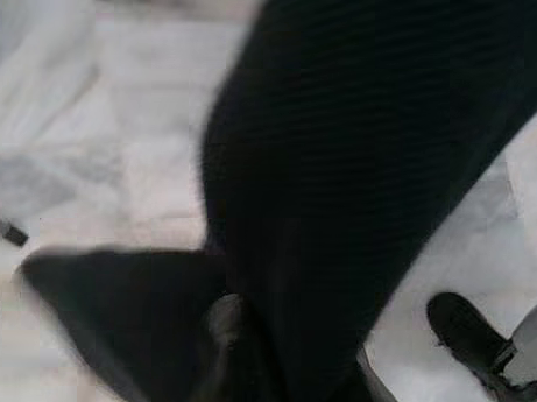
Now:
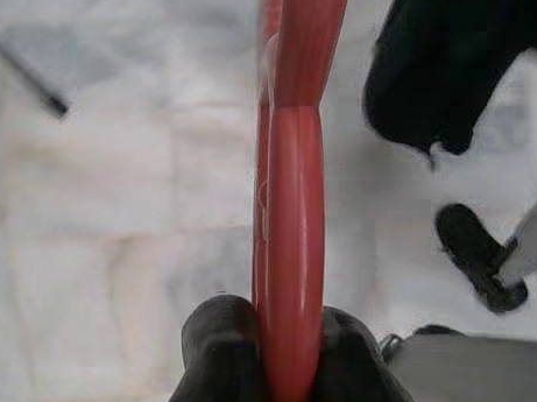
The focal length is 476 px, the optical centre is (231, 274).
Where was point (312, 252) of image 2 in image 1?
moved
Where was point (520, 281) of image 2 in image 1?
[530, 380]
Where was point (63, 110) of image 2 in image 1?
[22, 240]
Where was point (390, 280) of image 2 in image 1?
hidden
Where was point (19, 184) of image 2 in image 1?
out of view
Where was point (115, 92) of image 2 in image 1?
[74, 215]
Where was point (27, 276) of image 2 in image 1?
out of view
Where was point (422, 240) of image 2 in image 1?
[415, 336]
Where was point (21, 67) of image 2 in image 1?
out of view
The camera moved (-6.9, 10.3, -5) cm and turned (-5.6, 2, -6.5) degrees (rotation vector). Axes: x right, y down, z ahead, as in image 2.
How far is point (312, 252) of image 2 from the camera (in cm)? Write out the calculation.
Same point in image 1: it moved, so can't triangulate
Depth ≈ 7.0 cm
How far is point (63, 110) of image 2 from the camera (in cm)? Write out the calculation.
Same point in image 1: (22, 240)
Lens distortion: small
Without the rotation = (22, 240) rotated by (5.6, -2, 6.5) degrees = (7, 167)
Parallax in y = 167 - 110 = 57 px
Pixels from centre = 167 - 274 = -107 px
Depth = (focal length · move down - pixels from centre · move ahead) / parallax = (476 · 10.3 - (-107) · (-5)) / 57 = (4902.8 - 535) / 57 = 4367.8 / 57 = 76.6 cm
